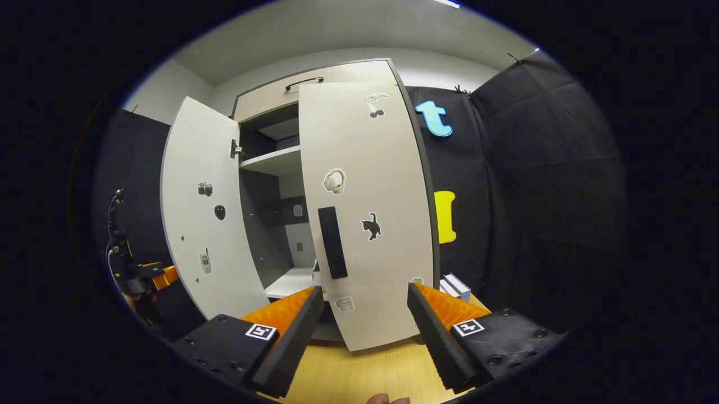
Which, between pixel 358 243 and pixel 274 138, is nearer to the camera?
pixel 358 243

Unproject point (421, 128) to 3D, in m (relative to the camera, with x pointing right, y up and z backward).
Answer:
(0.331, 0.478, -0.852)

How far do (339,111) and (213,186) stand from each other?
1.138 feet

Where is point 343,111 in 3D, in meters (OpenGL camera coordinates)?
(-0.038, 0.240, -0.350)

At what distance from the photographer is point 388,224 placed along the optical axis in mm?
372

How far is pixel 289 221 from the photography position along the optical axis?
68.7cm

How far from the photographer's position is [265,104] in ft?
1.271

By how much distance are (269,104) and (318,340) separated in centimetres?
81.6

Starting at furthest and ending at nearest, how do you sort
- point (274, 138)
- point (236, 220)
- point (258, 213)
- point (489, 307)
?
point (489, 307) > point (274, 138) > point (258, 213) > point (236, 220)

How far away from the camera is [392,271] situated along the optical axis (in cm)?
37.4

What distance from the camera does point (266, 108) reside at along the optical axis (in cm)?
38.8

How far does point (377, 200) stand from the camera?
1.205ft

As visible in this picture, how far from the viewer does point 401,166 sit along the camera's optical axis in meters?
0.375

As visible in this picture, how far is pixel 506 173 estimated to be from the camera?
69.3cm

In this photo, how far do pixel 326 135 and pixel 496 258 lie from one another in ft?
3.677

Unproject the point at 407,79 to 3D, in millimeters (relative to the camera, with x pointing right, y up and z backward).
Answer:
(313, 958, -884)

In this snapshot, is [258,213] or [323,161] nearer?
[323,161]

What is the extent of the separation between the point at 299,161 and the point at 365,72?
0.373 m

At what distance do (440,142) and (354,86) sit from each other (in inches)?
26.55

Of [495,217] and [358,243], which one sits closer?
[358,243]

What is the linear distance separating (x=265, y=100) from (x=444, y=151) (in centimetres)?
87.1

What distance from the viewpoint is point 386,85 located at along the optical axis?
0.370 metres

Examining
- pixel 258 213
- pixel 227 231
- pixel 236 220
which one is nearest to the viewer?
pixel 227 231
